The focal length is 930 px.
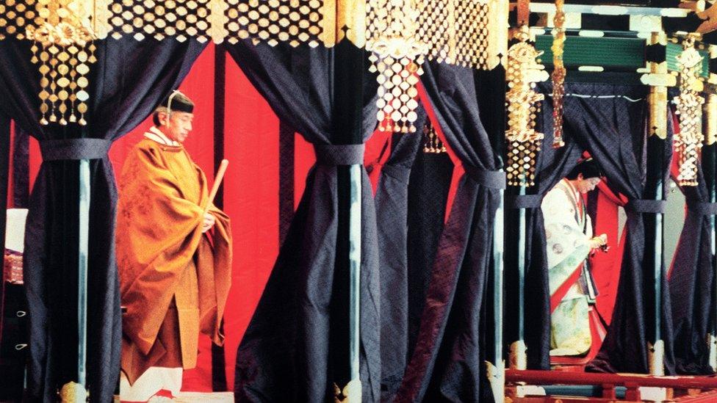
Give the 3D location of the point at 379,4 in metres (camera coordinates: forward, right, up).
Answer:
(4.88, 0.11, 1.04)

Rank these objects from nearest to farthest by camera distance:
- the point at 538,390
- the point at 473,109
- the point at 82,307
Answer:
the point at 82,307
the point at 473,109
the point at 538,390

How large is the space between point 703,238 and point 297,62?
176 inches

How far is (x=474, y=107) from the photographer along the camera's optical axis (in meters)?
5.21

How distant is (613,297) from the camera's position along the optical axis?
757 centimetres

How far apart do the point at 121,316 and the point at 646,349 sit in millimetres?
4251

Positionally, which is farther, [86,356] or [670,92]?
[670,92]

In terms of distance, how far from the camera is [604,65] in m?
7.29

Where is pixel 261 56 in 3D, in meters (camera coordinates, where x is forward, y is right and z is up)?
(4.71, -0.50, 0.74)

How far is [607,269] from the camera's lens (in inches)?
301

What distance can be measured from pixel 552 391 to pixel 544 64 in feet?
8.29

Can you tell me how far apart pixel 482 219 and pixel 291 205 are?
44.5 inches

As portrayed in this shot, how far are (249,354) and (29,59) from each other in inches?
73.7

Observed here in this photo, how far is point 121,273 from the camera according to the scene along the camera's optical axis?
5.07 meters

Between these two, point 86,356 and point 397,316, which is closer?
point 86,356

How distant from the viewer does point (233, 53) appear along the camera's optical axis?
4.75 meters

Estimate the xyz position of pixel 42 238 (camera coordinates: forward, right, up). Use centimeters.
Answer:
(439, -150, -18)

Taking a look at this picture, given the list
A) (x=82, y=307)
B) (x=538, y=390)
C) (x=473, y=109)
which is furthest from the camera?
(x=538, y=390)

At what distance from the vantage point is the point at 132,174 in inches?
203

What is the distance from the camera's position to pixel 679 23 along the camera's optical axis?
24.3ft

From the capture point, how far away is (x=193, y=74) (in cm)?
538

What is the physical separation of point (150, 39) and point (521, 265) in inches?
138

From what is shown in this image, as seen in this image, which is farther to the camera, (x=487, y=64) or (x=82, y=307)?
(x=487, y=64)
